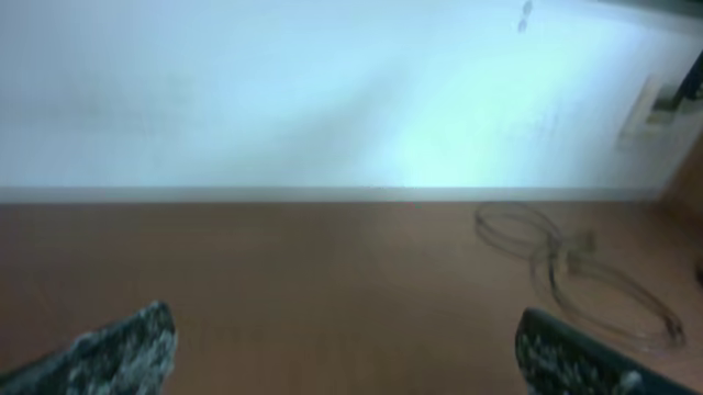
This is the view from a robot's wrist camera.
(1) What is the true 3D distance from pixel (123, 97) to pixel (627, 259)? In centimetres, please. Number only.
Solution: 81.8
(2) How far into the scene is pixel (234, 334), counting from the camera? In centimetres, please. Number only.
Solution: 35.7
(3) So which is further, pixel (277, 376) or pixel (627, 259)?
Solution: pixel (627, 259)
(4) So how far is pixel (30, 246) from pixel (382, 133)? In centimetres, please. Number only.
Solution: 51.2
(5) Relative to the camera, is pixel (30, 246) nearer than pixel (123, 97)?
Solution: yes
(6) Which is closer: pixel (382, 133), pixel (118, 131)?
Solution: pixel (118, 131)
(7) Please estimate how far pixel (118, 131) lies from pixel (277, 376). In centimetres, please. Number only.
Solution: 41.9
